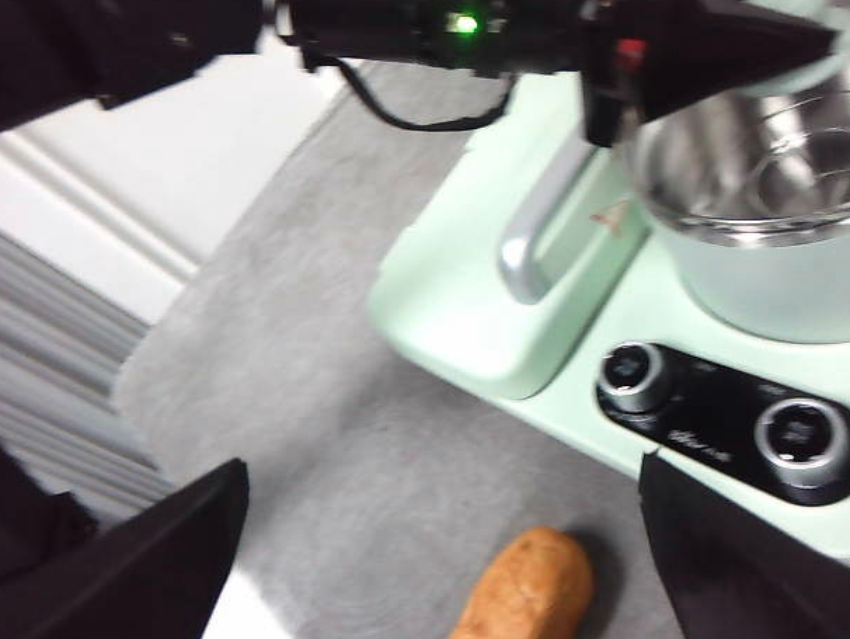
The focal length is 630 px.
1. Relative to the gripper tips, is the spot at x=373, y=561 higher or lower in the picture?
lower
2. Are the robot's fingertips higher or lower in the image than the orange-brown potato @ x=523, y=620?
higher
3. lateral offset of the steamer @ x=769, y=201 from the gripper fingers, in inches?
right by 6.3 inches
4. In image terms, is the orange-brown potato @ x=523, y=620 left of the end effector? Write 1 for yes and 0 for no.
0
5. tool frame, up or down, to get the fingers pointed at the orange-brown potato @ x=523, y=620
down
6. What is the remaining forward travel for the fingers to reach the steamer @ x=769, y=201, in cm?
~20.9 centimetres
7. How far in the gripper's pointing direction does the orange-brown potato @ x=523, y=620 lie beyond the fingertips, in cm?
~13.7 centimetres
